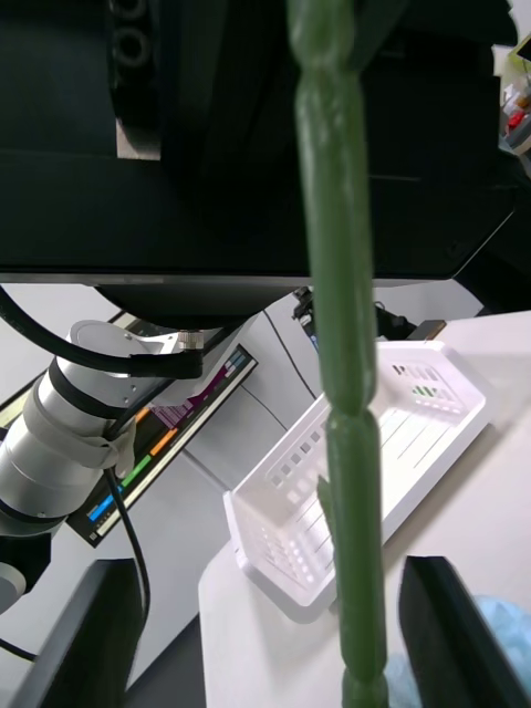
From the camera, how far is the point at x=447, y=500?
500 mm
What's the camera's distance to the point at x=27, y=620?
2204 mm
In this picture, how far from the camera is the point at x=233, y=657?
588 mm
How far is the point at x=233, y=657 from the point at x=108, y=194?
680 mm
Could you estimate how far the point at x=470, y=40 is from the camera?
82 mm
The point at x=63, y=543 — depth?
2215 mm
